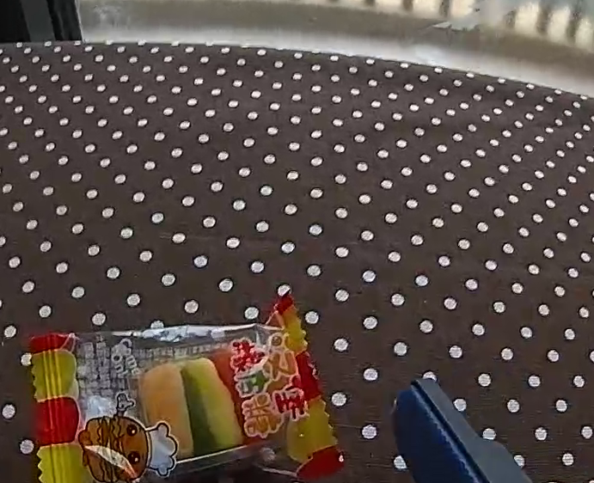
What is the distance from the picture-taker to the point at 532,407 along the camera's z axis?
126mm

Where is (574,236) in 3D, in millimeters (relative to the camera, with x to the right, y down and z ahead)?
(98, -1, 167)

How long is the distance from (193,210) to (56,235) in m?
0.042

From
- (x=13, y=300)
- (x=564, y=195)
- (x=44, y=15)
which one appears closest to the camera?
(x=13, y=300)

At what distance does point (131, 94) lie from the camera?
0.194m

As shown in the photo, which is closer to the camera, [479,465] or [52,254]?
[479,465]

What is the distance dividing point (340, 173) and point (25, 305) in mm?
106

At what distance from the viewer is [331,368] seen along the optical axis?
128mm

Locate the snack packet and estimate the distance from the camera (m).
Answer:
(183, 413), 0.095 m

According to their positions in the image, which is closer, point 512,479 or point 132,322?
point 512,479

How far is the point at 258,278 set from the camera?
0.471 feet

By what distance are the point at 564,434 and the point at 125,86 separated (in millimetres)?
195

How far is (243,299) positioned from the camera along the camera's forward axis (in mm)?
138

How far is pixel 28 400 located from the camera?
0.368 ft

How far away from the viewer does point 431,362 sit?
0.434 ft

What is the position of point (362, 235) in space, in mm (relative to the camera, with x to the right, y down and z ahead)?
(20, -2, 158)

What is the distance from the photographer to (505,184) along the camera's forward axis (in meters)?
0.180

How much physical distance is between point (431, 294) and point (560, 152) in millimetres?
101
